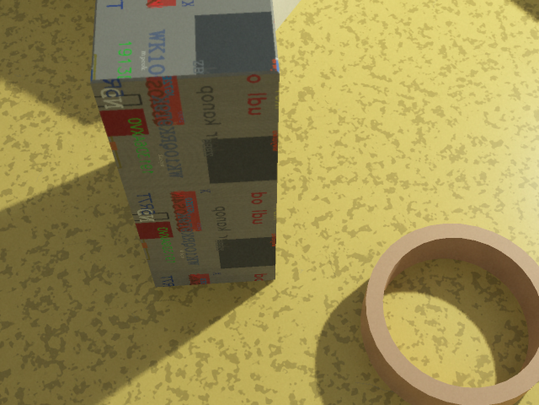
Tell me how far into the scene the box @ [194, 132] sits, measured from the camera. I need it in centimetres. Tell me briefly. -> Depth: 27.4 centimeters.
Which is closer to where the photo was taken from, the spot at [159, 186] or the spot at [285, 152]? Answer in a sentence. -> The spot at [159, 186] is nearer the lens.
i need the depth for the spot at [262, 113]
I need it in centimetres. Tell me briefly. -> Roughly 26.7 centimeters from the viewpoint.
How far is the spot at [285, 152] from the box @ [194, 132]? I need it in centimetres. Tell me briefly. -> Estimated: 16.3 centimeters.
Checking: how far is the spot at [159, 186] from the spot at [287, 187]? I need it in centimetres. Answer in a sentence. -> The distance is about 12.9 centimeters.
